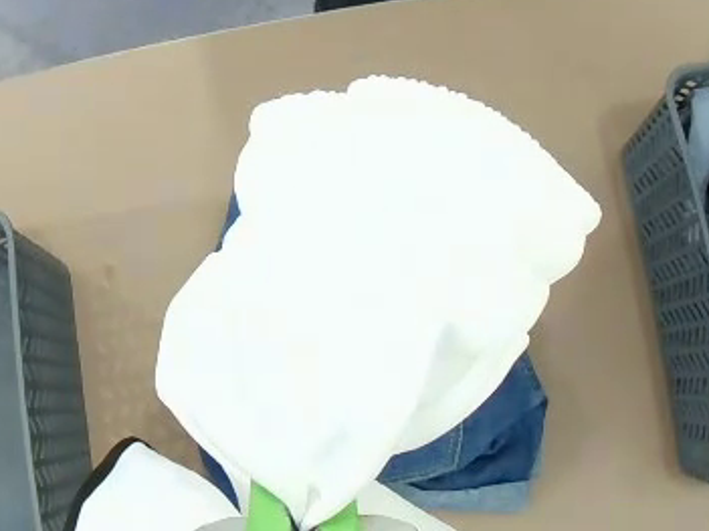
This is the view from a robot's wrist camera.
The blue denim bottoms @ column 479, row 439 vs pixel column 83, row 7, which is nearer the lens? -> That would be the blue denim bottoms @ column 479, row 439.
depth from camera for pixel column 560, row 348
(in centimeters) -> 54.7 centimeters or so.
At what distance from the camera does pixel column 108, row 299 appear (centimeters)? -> Depth: 54.9 centimeters.
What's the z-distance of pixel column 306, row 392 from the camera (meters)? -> About 0.123 meters.
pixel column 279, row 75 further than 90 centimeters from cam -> no
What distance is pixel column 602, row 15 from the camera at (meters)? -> That's 0.592 meters.
